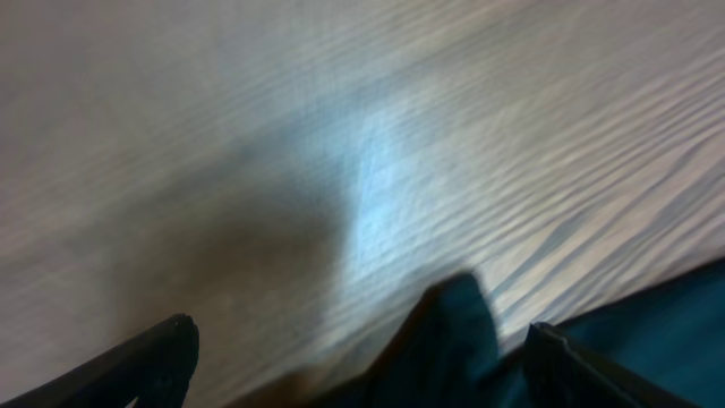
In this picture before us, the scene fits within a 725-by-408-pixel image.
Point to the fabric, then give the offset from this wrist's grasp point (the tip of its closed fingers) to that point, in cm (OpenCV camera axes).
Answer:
[454, 329], offset (3.9, 1.8, 5.8)

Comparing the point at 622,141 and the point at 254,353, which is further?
the point at 622,141

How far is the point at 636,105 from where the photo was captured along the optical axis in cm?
16.7

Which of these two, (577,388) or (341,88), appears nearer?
(577,388)

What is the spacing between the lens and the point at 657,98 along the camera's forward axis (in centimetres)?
16.8

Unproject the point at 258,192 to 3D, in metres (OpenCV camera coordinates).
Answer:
(-0.041, -0.005, 0.145)

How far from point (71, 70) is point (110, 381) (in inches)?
5.06

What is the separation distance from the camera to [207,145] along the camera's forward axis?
0.14 meters

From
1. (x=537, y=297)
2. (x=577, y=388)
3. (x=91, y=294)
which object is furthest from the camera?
(x=537, y=297)

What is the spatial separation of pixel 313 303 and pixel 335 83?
0.09 metres

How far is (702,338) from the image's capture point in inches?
6.60

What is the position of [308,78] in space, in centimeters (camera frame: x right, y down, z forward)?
(-2.2, -5.1, 14.8)

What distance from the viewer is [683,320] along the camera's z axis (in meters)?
0.17

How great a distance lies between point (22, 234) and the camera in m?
0.13

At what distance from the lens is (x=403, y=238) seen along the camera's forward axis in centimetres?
15.2

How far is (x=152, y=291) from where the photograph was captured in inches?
5.49

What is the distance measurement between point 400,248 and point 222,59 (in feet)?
0.34

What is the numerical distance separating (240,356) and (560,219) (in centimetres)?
14.6
